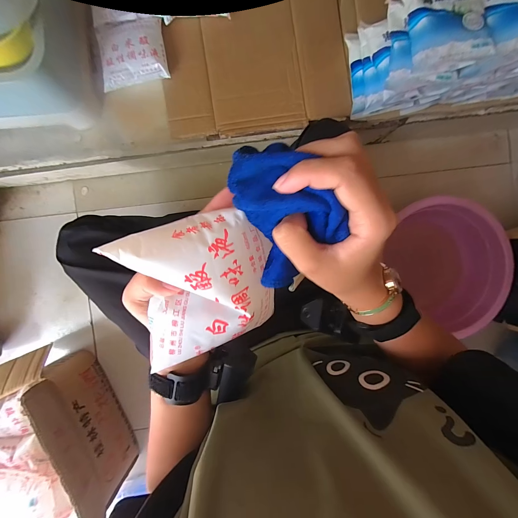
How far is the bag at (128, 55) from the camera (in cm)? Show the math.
Edge pixels: (100, 59), (164, 48)
Real size ≈ 12.9 cm
Apparent size = √((164 − 100)² + (59 − 48)²) = 65 px
Focal length ≈ 260 px
Depth = focal length × real size ÷ apparent size = 260 × 12.9 ÷ 65 = 51.6 cm
